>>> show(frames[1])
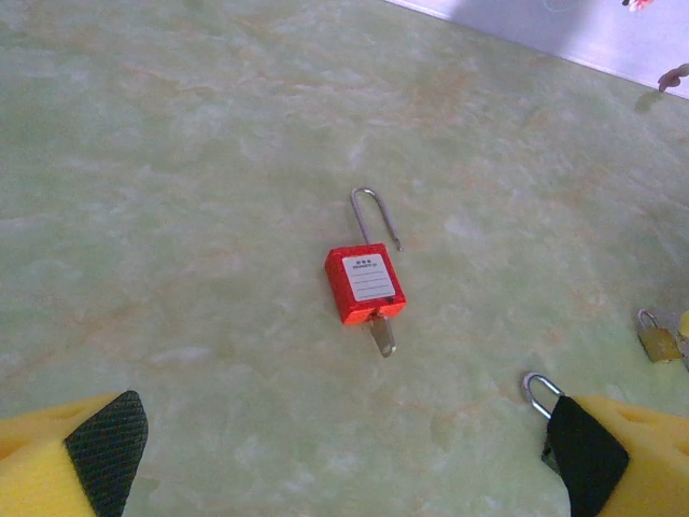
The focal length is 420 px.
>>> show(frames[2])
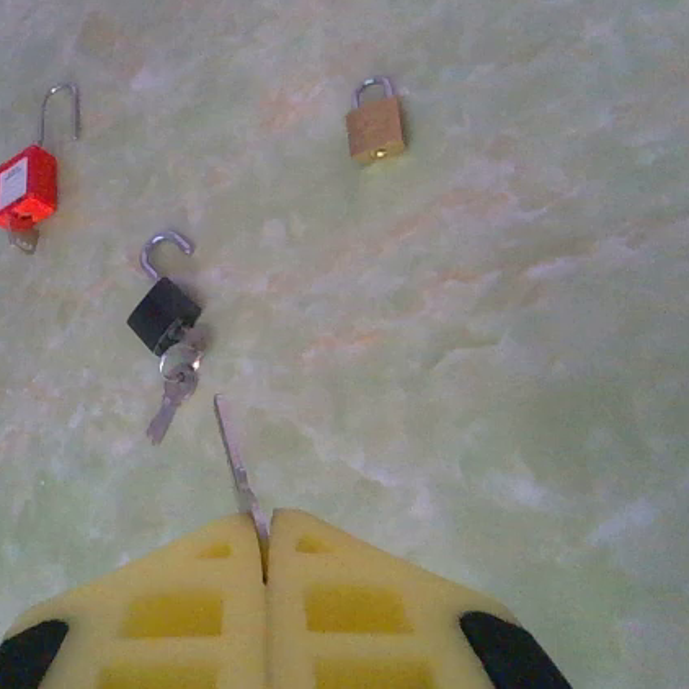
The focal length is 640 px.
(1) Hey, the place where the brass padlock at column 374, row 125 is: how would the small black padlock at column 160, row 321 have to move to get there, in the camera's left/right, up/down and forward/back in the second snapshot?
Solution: 9.9 cm right; 8.9 cm up; 2.7 cm back
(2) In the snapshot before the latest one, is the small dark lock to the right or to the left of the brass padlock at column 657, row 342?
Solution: Left
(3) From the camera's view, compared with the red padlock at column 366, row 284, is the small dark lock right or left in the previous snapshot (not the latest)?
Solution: Right
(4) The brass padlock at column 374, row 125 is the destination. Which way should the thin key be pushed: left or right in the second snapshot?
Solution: Right
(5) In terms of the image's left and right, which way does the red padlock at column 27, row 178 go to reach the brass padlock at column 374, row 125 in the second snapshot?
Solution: Right
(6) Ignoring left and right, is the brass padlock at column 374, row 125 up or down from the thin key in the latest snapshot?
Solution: Up
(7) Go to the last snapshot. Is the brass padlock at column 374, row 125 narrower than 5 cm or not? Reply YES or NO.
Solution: YES
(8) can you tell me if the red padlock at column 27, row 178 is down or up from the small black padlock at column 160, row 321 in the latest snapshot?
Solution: Up
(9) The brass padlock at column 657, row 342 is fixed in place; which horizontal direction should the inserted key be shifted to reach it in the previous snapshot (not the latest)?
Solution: Right
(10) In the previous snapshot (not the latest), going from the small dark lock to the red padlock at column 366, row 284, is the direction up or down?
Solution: Up
